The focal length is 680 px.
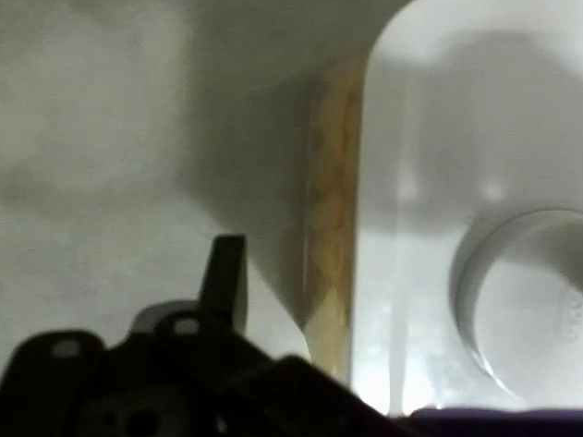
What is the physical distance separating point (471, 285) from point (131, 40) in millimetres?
210

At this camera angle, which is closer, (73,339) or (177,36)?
(73,339)

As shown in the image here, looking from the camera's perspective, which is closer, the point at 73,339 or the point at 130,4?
the point at 73,339

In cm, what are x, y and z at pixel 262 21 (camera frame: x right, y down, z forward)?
(-1.3, -9.3, 31.6)

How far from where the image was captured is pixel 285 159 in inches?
12.95

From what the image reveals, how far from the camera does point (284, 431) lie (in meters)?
0.086

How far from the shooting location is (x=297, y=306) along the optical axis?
1.125ft

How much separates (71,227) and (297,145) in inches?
4.52

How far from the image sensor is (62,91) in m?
0.314

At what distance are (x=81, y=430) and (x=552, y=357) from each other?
121mm

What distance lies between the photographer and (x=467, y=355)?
0.181m

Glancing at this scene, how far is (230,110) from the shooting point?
32.2 centimetres

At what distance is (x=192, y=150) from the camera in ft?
1.064

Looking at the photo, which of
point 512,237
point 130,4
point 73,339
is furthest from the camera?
point 130,4

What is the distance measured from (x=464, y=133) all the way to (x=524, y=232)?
0.029 metres

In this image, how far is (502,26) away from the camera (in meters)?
0.168

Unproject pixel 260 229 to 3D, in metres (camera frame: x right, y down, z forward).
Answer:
(-0.015, 0.005, 0.334)
